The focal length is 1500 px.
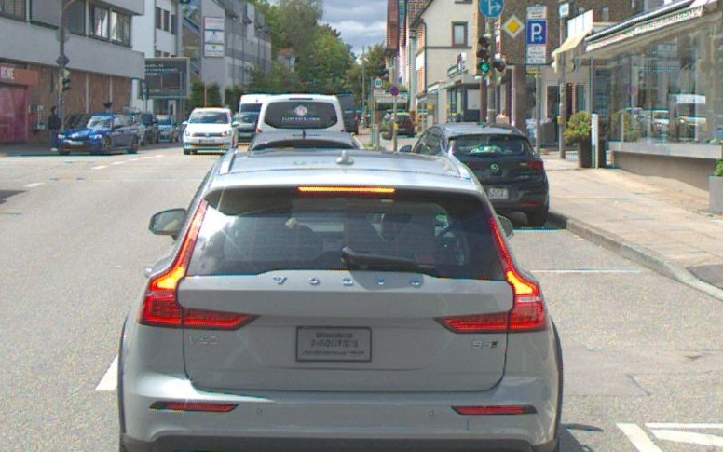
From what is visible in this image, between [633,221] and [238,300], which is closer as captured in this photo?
[238,300]

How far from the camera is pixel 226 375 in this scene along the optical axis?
5651mm

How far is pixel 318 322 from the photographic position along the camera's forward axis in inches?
223

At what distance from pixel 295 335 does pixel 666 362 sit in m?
5.36

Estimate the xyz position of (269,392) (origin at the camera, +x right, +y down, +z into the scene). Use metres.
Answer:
(-0.34, 0.59, 5.63)

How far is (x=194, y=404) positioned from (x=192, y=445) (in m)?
0.15

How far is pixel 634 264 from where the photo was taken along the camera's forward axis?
16996mm

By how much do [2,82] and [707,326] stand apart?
53.7 metres

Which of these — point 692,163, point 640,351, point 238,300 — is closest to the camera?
point 238,300

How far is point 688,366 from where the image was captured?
1038 centimetres

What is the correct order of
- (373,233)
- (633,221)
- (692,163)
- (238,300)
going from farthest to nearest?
(692,163)
(633,221)
(373,233)
(238,300)

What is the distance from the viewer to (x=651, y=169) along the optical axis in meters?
30.5

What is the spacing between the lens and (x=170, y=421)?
5658mm

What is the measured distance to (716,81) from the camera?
27198 mm

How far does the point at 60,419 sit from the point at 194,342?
2914 mm

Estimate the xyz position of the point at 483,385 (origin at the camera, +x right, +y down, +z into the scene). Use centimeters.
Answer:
(46, 57, 571)

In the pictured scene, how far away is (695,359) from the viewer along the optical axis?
35.1ft

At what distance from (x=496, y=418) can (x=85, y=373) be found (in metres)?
4.90

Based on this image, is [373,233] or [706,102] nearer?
[373,233]

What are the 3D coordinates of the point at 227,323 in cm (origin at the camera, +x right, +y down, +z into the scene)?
(-51, 35, 572)

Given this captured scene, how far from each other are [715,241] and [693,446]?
10346 mm

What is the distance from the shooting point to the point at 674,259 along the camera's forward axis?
16279 mm

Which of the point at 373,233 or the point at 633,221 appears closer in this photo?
the point at 373,233
